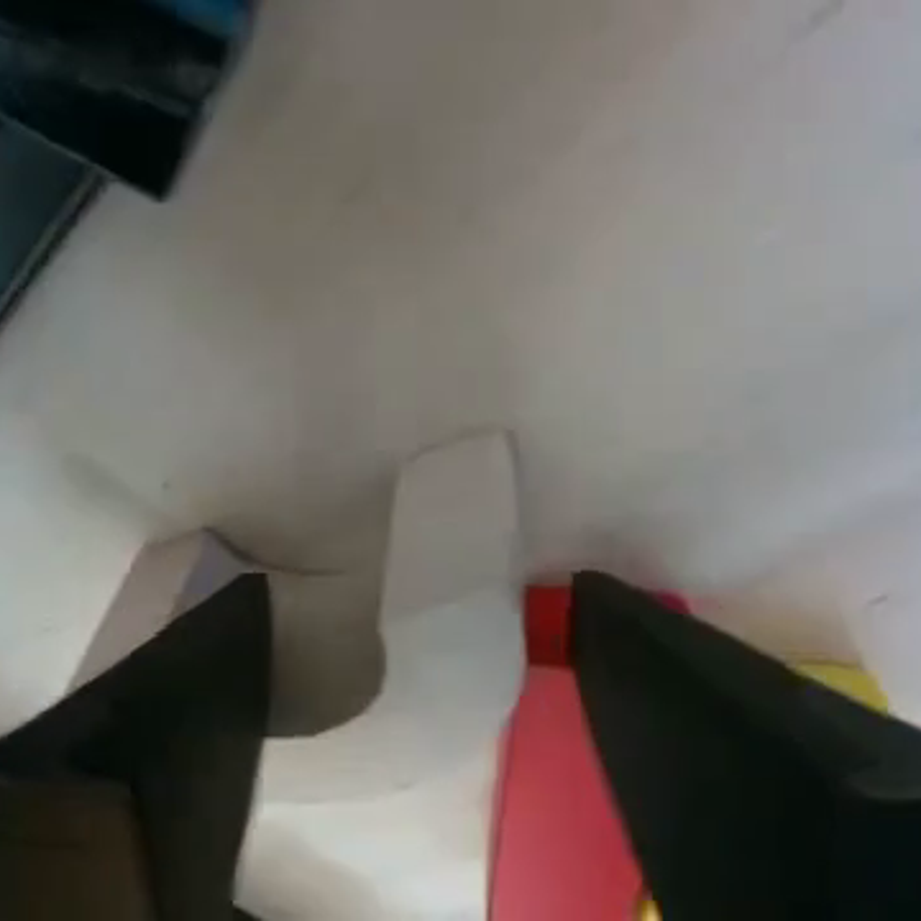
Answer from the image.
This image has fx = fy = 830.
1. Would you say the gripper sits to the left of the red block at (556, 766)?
yep
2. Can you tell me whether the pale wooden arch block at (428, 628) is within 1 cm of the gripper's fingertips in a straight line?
nope
